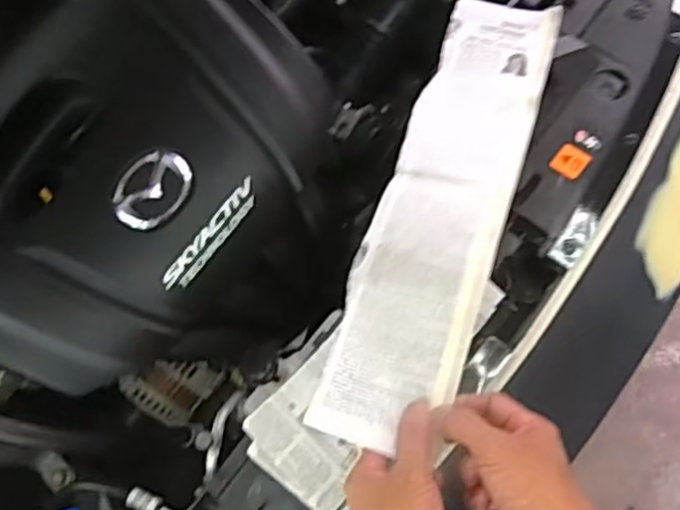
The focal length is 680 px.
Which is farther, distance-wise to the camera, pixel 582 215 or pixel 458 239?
pixel 582 215

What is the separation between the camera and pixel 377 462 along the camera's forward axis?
51.5cm

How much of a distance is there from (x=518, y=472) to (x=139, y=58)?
61.0 cm

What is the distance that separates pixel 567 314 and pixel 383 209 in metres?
0.216

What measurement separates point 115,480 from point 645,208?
0.766 metres

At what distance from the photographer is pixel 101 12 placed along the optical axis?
811 mm

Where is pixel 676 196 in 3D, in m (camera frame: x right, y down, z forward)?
(0.367, -0.063, 0.714)

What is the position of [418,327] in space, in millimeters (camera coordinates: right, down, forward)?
(66, 60, 565)

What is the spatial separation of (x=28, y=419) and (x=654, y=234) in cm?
77.1

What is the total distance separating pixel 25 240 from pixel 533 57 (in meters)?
0.594

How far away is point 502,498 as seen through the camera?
45.7cm

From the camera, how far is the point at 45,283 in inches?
29.11

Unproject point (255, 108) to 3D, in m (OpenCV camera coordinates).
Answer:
(-0.092, -0.162, 0.745)

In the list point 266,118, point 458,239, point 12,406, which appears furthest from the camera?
point 12,406

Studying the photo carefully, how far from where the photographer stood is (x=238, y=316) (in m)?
0.785

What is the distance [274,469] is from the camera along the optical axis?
27.10 inches

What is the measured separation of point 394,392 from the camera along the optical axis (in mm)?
545

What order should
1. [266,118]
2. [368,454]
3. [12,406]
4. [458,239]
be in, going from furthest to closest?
[12,406] → [266,118] → [458,239] → [368,454]

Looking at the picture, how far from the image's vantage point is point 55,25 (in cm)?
82.9

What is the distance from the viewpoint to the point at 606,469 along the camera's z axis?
4.240ft

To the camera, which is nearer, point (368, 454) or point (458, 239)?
point (368, 454)

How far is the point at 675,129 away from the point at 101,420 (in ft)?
2.654

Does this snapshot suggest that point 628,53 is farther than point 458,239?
Yes
